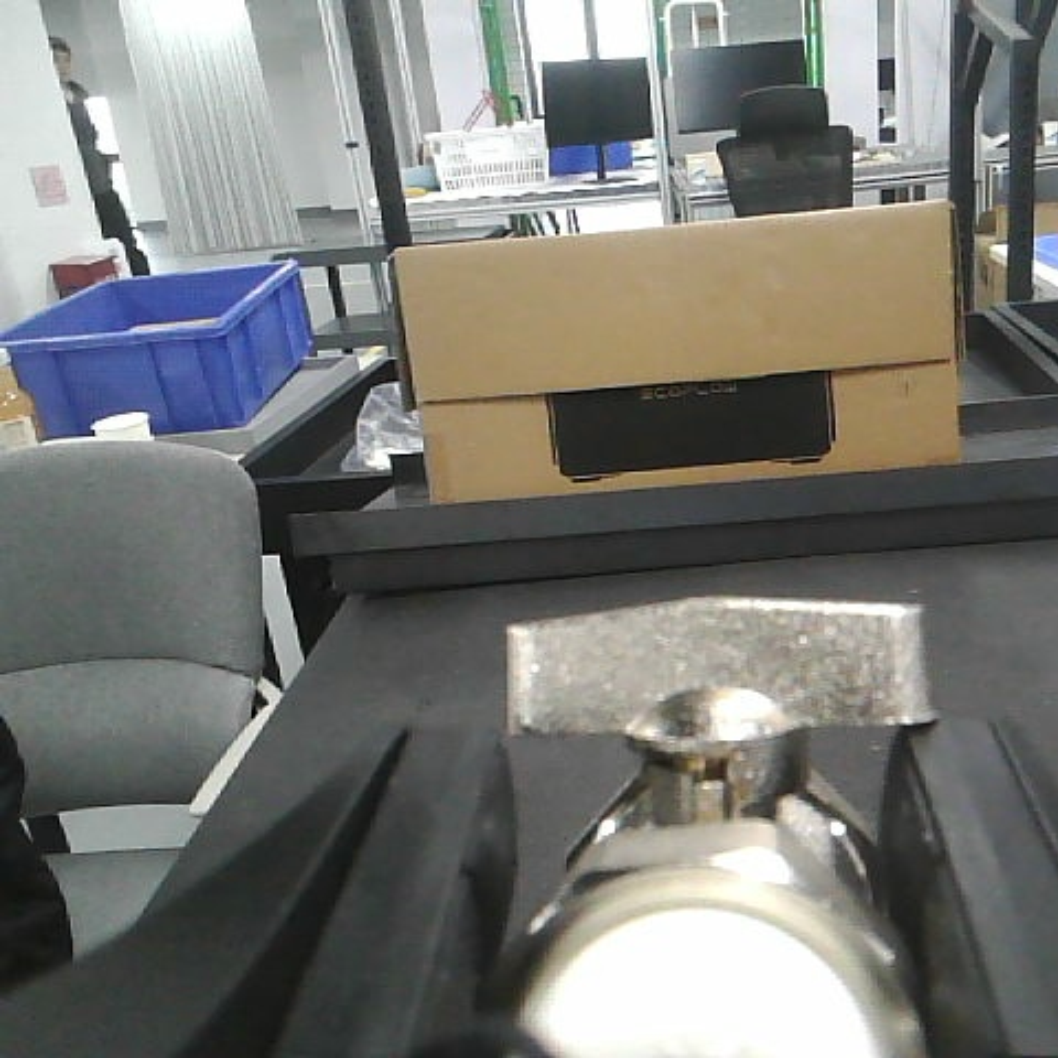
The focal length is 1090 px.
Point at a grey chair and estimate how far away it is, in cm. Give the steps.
Pixel: (120, 596)
Endpoints: (131, 444), (131, 803)
Size in pixels = 803 - 444 = 359 px
True size ~ 38.1 cm
Depth = focal length * true size / size in pixels = 1090 * 38.1 / 359 = 115.7 cm
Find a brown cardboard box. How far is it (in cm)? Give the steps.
Pixel: (682, 344)
Endpoints: (404, 378), (960, 332)
Size in pixels = sqrt((960 - 404)**2 + (378 - 332)**2) = 558 px
True size ~ 45.8 cm
Depth = focal length * true size / size in pixels = 1090 * 45.8 / 558 = 89.5 cm
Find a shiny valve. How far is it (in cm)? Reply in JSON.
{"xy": [719, 673], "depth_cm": 10.5}
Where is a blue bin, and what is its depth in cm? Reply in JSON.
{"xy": [166, 353], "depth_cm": 143.2}
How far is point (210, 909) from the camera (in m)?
0.080
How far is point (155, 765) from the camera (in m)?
1.143
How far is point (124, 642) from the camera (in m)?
1.161
